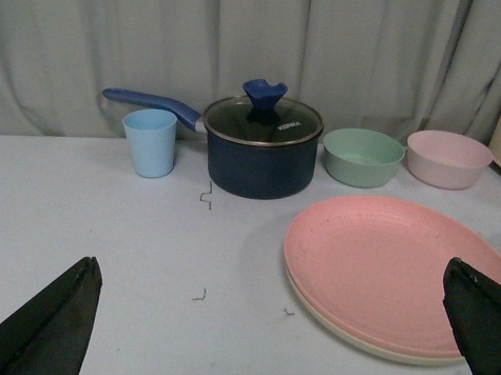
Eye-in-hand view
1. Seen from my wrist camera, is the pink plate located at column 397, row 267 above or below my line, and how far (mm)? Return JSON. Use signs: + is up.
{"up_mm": -247}
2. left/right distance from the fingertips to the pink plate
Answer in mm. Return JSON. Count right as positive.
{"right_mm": 178}
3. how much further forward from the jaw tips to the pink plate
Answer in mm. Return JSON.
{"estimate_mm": 266}
